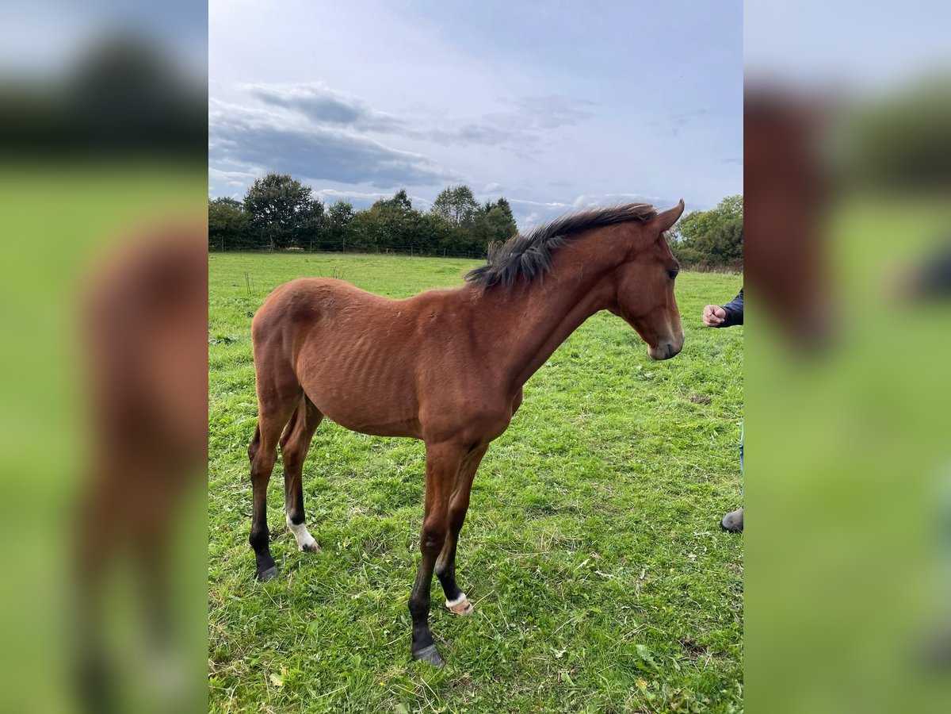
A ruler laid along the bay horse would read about 1.62 m.
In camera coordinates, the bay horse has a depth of 1.81 m.
